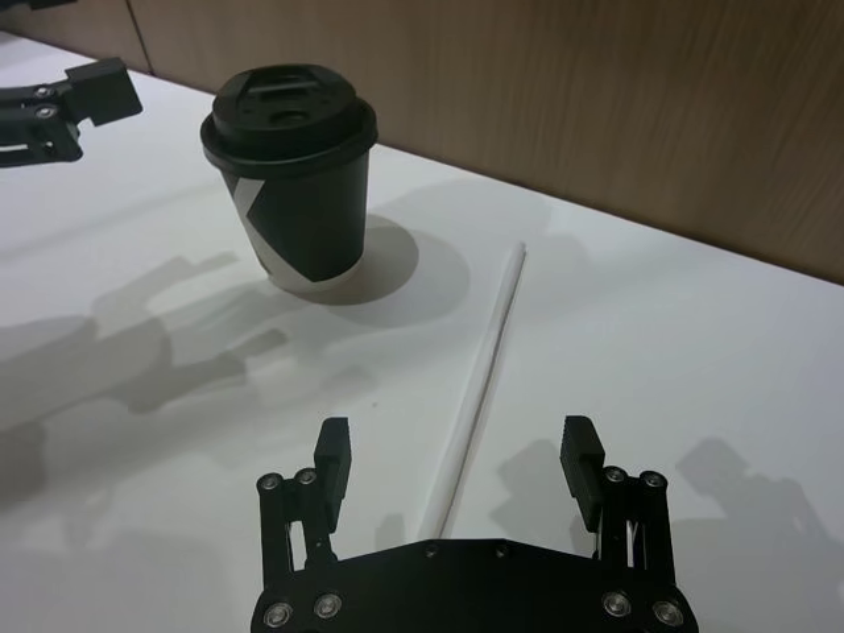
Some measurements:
- Can I get the width of the cup?
A. 8.1 cm
B. 5.1 cm
C. 12.8 cm
D. 3.2 cm
- A
- What does the cup measure lengthwise?
A. 11.8 cm
B. 5.5 cm
- A
